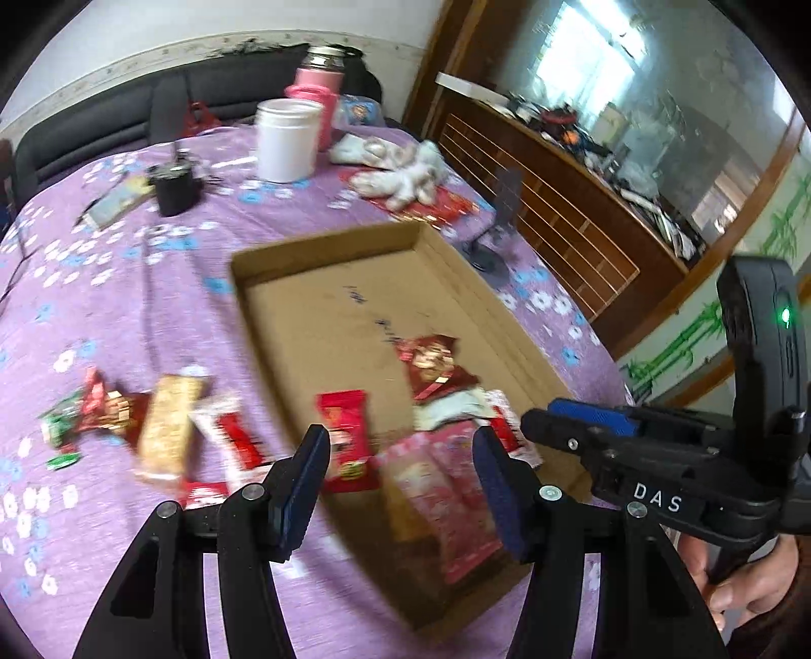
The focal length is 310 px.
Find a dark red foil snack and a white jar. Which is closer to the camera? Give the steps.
Dark red foil snack: at (435, 376), depth ≈ 22.1 cm
White jar: at (288, 124), depth ≈ 28.8 cm
Compare the depths: 22.1 < 28.8
Answer: dark red foil snack
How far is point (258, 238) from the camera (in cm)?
28.2
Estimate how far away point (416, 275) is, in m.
0.317
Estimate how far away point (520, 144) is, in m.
0.808
